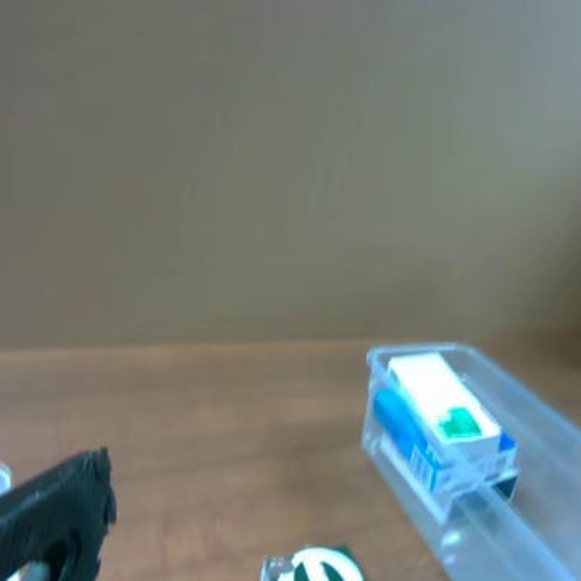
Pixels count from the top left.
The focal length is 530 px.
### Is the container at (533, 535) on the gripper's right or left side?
right

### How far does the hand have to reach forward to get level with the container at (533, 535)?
about 14.7 centimetres

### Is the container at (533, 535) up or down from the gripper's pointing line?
down

